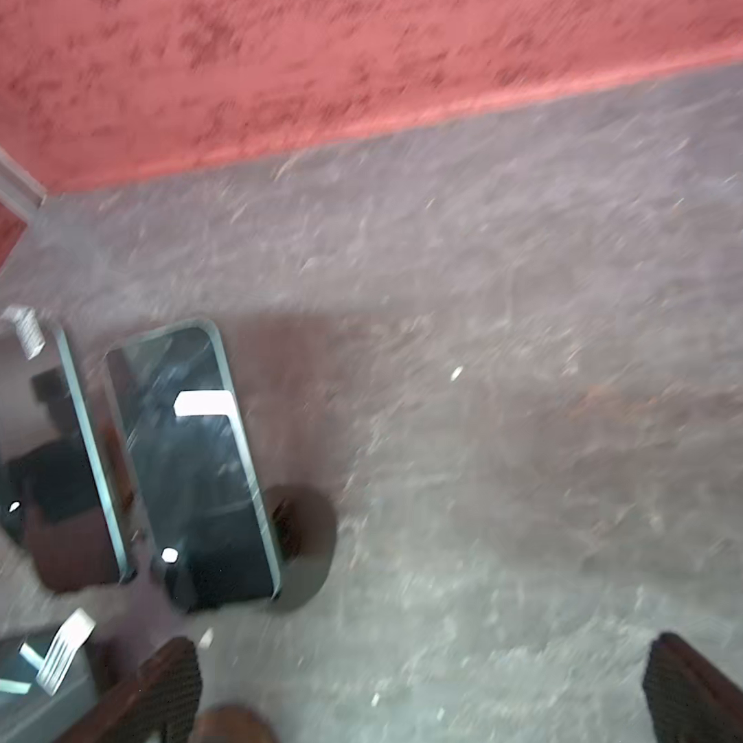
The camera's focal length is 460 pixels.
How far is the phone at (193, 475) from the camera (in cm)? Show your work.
Real size ≈ 14.3 cm
Endpoints: (157, 329), (225, 603)
Size in the image = √((225 - 157)² + (603 - 329)²) = 282 px
Distance = focal length · real size / size in the image = 460 · 14.3 / 282 = 23.3 cm
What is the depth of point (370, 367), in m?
0.367
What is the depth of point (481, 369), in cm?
33.6
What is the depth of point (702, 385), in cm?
28.5
